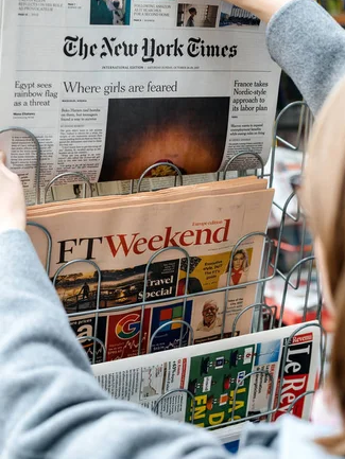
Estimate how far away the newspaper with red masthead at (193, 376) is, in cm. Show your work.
Opposite edges: (99, 383), (320, 340)
True size ≈ 25.9 cm
Apparent size = √((320 − 99)² + (383 − 340)²) = 225 px
Focal length ≈ 710 px
Depth = focal length × true size / apparent size = 710 × 25.9 / 225 = 81.7 cm
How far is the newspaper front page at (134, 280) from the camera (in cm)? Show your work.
Opposite edges: (27, 232), (272, 200)
True size ≈ 26.8 cm
Apparent size = √((272 − 27)² + (232 − 200)²) = 247 px
Depth = focal length × true size / apparent size = 710 × 26.8 / 247 = 77.0 cm
